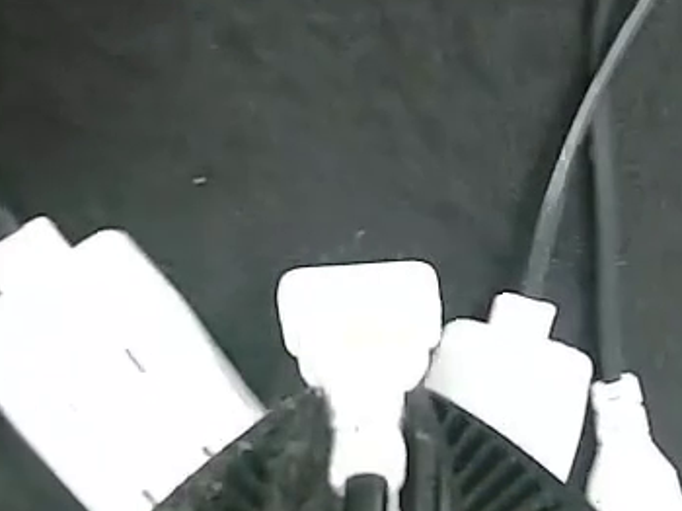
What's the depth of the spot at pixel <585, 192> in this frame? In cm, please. 18.2 cm.
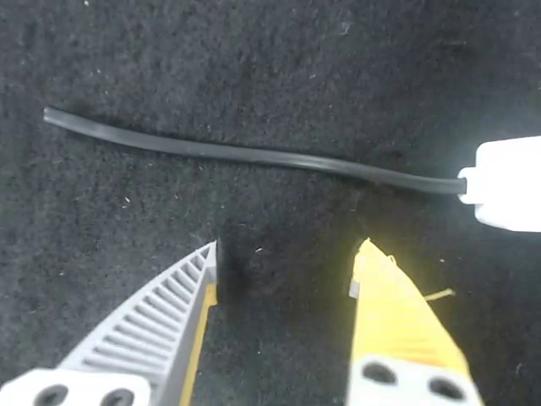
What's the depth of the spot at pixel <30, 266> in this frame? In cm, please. 12.5 cm.
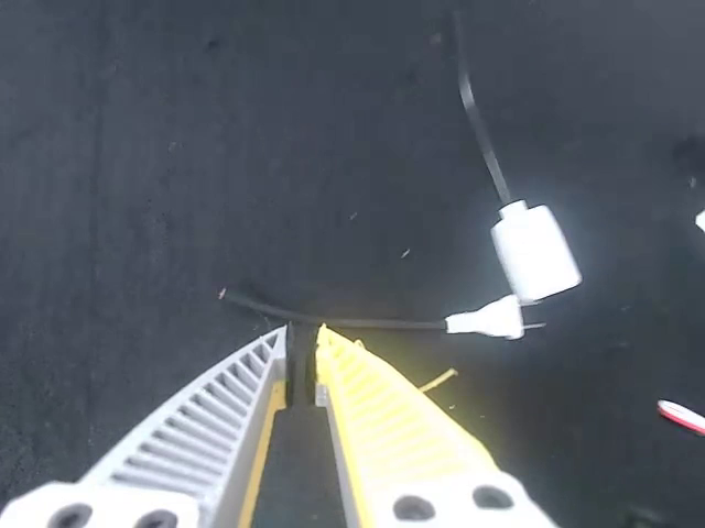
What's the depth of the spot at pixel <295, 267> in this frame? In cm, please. 27.8 cm.
